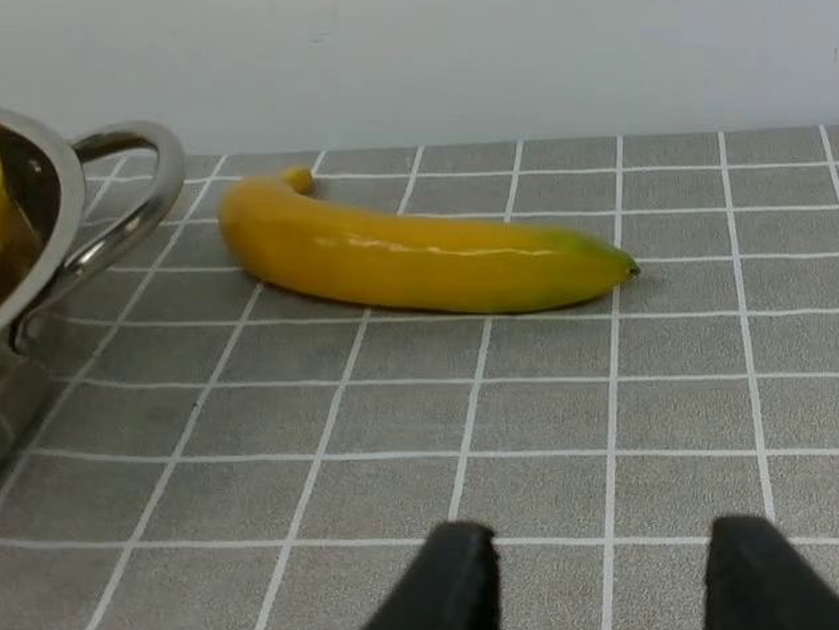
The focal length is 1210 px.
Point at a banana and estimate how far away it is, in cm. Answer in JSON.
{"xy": [346, 254], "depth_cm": 45.5}
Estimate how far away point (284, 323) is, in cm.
46.4
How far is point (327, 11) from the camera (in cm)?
56.3
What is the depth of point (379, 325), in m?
0.460
